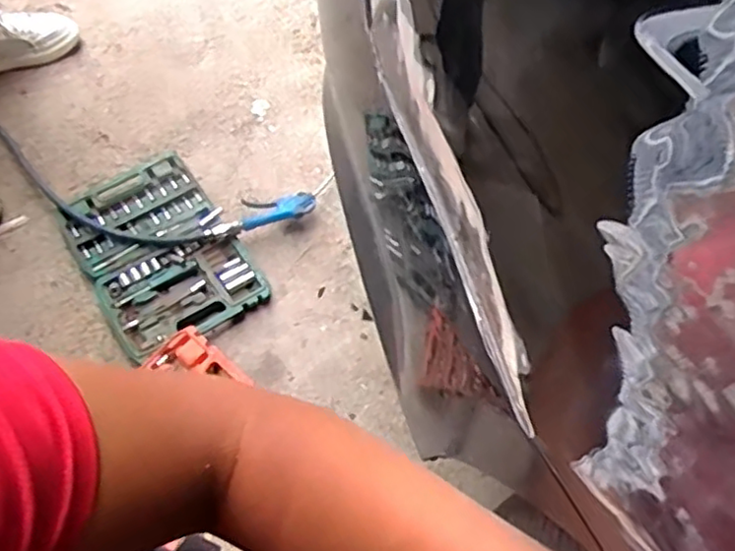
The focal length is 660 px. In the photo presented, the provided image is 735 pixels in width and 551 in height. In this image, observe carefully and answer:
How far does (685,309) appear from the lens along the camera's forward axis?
0.242 meters

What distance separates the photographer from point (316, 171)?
4.160 feet

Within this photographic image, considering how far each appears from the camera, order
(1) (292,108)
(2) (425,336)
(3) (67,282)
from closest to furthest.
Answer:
1. (2) (425,336)
2. (3) (67,282)
3. (1) (292,108)

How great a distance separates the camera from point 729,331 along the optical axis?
0.227 m

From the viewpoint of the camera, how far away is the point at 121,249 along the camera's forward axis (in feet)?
3.734

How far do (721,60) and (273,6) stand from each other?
1.448 metres

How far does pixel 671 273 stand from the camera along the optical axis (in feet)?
0.808

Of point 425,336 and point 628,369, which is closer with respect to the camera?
point 628,369

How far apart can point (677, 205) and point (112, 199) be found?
44.61 inches

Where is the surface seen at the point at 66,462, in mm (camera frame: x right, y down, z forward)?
(-136, 85, 298)

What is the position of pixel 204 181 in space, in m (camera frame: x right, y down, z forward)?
(-0.311, -0.179, 1.262)

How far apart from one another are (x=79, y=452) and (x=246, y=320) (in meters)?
0.792

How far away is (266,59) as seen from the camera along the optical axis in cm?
142.6

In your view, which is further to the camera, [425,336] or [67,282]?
[67,282]

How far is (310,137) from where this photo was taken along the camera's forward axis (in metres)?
1.309

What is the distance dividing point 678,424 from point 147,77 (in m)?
1.397

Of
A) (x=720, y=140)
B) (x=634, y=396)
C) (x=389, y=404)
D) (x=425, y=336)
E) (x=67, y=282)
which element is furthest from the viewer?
(x=67, y=282)

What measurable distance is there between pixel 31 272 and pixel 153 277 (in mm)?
226

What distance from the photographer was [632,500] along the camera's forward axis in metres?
0.281

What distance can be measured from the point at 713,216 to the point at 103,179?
121.7 centimetres

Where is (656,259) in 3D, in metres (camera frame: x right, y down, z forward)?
(0.110, -0.006, 0.251)

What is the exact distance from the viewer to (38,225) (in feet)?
3.937

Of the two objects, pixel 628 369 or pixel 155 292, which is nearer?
pixel 628 369
